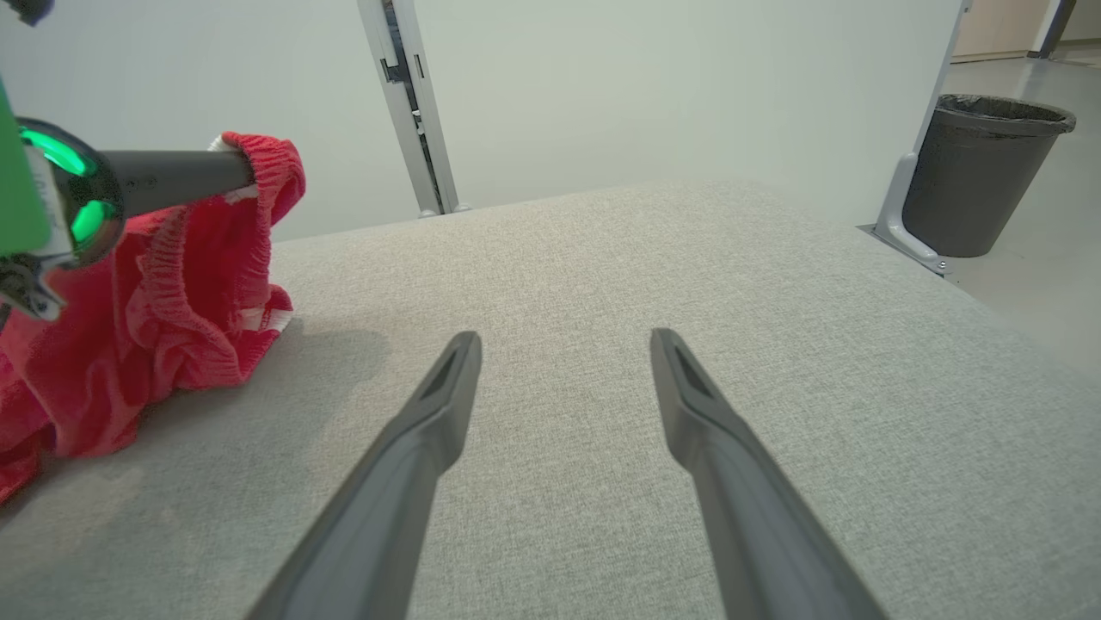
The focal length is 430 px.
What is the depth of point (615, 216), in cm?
42.4
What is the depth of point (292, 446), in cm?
22.6
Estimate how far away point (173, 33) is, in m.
0.615
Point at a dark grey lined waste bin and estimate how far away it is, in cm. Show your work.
Position in the image: (989, 181)
Opposite edges: (954, 257), (1011, 99)
Apparent size = √((1011 − 954)² + (257 − 99)²) = 168 px
True size ≈ 34.4 cm
Depth = focal length × true size / apparent size = 430 × 34.4 / 168 = 88.0 cm
